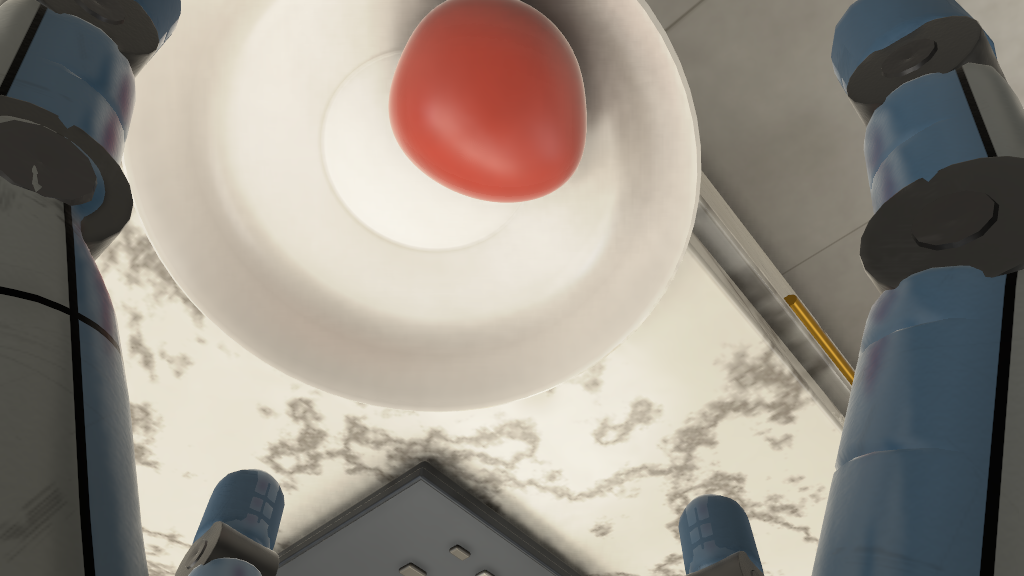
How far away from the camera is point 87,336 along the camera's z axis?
2.12 inches

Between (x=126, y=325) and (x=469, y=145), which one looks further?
(x=126, y=325)

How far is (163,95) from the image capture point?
242 millimetres

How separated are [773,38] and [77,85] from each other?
50.37 inches

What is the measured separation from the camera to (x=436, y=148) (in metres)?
0.23

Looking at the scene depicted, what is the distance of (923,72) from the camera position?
3.18 inches

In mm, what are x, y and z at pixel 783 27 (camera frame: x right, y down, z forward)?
(483, -463, 1150)

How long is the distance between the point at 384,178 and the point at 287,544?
0.30 metres

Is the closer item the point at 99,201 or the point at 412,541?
the point at 99,201

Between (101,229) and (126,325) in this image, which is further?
(126,325)

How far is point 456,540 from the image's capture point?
17.15 inches

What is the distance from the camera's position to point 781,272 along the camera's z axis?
1430mm

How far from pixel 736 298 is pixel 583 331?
97mm

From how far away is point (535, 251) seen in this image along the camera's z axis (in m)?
0.31

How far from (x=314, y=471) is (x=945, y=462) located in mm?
416

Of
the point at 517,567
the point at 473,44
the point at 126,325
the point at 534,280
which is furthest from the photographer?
the point at 517,567

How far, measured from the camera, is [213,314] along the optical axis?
0.925 feet

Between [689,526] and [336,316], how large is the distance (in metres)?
0.21

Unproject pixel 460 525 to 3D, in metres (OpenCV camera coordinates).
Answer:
(-0.034, 0.157, 0.427)

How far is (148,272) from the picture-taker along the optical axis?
1.101 feet

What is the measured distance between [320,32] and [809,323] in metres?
0.57

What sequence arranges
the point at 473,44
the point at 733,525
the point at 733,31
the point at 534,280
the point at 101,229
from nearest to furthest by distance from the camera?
the point at 101,229, the point at 733,525, the point at 473,44, the point at 534,280, the point at 733,31

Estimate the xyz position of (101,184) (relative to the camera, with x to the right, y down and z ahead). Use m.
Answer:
(-0.041, -0.010, 0.065)
